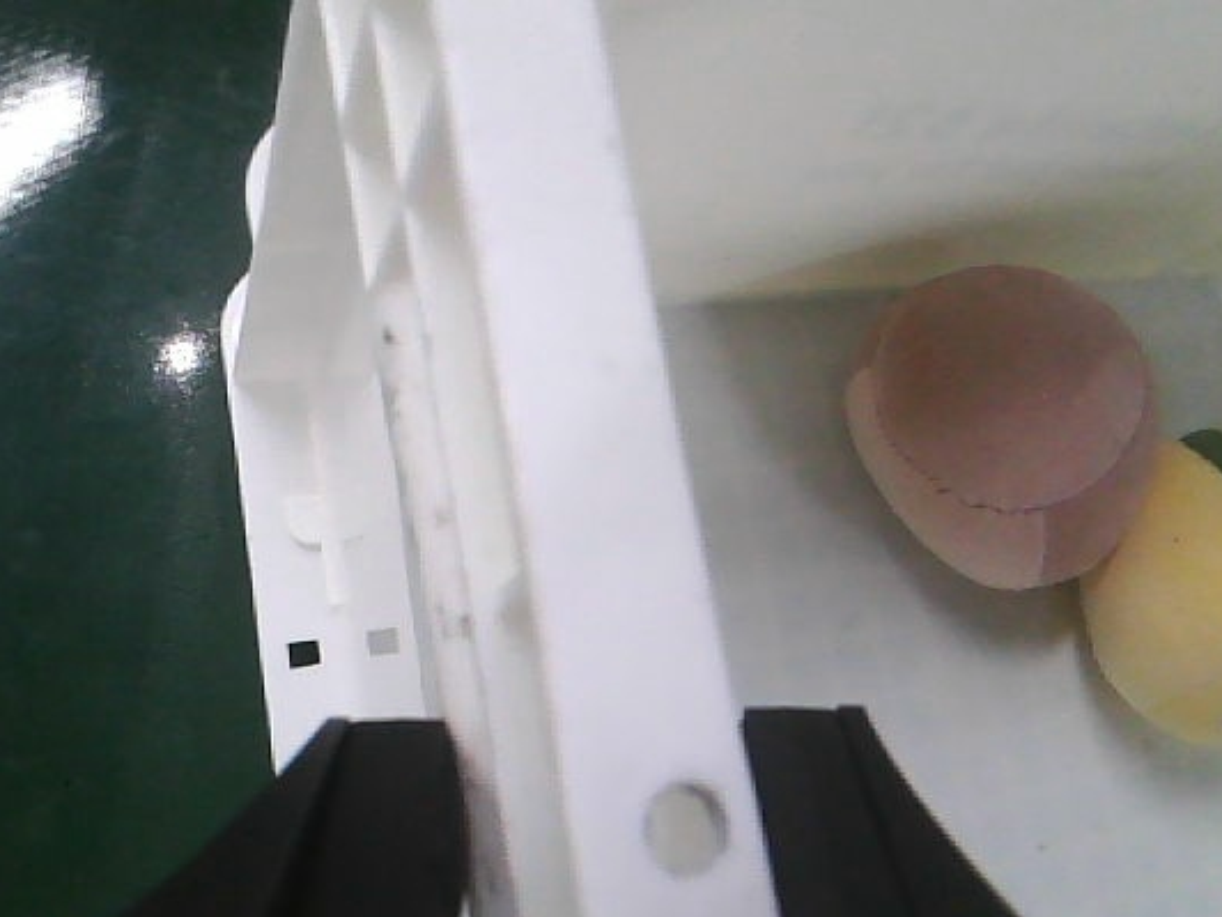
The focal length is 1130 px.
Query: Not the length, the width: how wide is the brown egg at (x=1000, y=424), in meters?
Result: 0.080 meters
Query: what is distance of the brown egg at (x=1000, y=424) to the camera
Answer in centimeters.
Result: 29.3 centimeters
